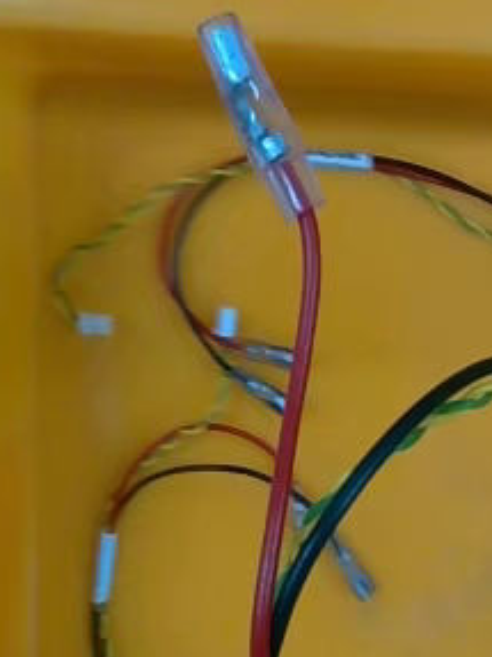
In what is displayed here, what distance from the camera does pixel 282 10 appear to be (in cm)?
18.4

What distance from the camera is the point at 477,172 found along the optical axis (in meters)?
0.250

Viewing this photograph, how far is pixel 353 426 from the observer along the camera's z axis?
267 millimetres

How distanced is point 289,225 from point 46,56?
7.9 cm

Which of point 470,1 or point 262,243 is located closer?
point 470,1

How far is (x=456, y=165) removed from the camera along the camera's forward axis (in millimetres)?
250

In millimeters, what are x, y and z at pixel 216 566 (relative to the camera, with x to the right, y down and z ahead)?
(-9, 73, 278)

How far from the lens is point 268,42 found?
0.186 meters

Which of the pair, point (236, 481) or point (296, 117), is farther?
point (236, 481)

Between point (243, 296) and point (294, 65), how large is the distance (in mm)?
73

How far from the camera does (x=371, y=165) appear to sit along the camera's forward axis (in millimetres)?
249

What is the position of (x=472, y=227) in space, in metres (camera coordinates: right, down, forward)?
(0.064, -0.028, 0.253)

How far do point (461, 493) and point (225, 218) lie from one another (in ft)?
0.353

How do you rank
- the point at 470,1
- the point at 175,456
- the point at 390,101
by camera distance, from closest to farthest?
the point at 470,1 < the point at 390,101 < the point at 175,456

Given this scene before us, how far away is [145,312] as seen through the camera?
263 millimetres

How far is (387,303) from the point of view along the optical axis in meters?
0.259

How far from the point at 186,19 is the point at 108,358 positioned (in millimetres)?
113

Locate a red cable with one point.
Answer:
(291, 442)
